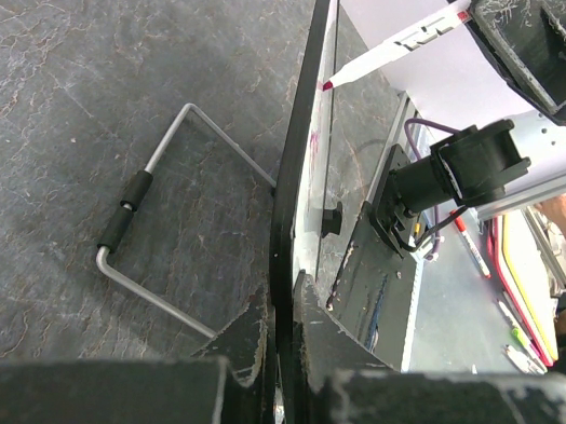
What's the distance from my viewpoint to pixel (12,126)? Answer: Around 22.0cm.
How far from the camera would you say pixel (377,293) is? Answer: Around 43.5cm.
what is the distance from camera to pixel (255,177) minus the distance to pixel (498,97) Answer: Around -39.8cm.
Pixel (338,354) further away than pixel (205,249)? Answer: No.
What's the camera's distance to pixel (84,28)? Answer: Around 28.0cm.
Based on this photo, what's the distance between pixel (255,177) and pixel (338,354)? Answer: Around 28.6cm.
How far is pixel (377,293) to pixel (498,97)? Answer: Around 51.8cm.
